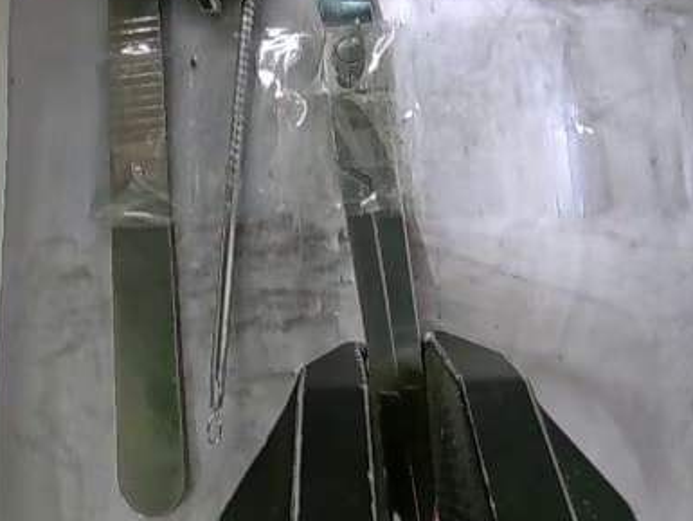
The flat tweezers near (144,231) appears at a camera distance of 11.7 centimetres.
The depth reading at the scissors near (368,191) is 11.6 centimetres.
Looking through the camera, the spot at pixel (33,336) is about 11.6 centimetres away.
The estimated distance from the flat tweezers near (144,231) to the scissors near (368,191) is 3.7 centimetres.
